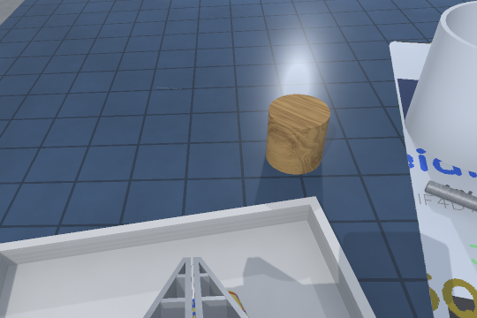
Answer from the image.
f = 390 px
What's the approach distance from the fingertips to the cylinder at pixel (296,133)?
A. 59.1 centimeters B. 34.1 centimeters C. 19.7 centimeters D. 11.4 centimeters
D
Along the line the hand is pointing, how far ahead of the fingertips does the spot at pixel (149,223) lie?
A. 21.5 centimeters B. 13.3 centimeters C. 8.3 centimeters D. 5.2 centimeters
C
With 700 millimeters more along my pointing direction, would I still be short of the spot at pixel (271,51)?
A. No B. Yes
A
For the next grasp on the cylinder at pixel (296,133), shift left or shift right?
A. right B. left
A
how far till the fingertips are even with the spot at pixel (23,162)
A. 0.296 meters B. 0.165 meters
B
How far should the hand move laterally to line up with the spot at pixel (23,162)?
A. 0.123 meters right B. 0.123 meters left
B
